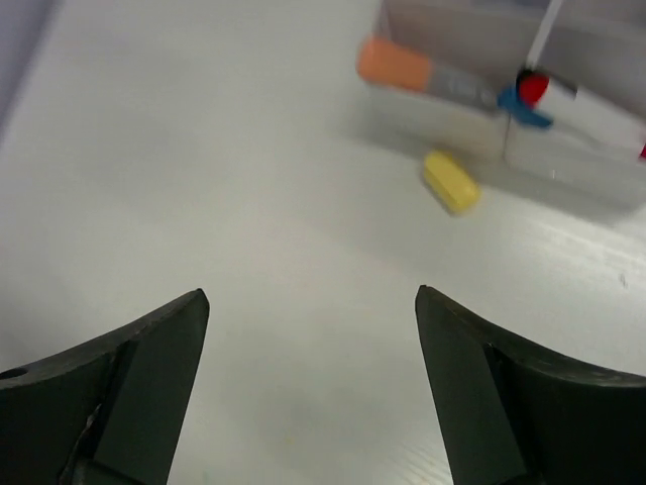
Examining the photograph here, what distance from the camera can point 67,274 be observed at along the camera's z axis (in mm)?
421

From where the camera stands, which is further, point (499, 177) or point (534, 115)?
point (499, 177)

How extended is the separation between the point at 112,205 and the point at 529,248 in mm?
389

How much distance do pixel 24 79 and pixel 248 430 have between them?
522 mm

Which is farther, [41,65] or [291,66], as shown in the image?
[41,65]

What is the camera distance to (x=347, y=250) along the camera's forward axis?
31.1cm

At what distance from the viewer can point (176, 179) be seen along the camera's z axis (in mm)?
386

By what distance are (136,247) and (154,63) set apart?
7.82 inches

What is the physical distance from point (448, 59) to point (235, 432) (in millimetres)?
321

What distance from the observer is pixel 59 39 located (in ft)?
1.603

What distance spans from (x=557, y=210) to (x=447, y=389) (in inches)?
7.89

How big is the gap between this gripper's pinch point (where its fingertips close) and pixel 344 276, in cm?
16.1

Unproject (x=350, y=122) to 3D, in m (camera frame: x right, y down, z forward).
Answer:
(0.021, -0.101, 0.328)

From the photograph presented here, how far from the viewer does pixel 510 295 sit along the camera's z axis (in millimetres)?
264

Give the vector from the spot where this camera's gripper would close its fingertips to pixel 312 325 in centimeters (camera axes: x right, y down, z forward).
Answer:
(-0.5, 4.3, 16.2)

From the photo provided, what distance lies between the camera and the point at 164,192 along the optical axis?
0.389 meters

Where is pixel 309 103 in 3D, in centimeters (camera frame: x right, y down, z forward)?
(-1.4, -12.3, 34.5)

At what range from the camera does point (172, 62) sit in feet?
1.356

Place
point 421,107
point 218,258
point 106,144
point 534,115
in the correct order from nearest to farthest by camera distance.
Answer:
point 534,115
point 421,107
point 218,258
point 106,144

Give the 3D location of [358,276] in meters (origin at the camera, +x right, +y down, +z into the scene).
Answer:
(0.026, 0.023, 0.304)

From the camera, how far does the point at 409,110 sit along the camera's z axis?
259 millimetres

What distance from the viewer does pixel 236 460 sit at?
1.039ft

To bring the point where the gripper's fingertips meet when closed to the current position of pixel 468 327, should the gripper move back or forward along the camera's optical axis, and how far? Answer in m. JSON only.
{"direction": "back", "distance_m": 0.048}

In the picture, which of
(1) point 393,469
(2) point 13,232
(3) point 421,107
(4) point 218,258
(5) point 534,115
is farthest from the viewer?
(2) point 13,232

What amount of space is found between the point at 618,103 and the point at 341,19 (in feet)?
0.749

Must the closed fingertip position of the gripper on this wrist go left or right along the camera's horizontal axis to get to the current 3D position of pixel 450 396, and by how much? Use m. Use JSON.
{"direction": "right", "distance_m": 0.040}
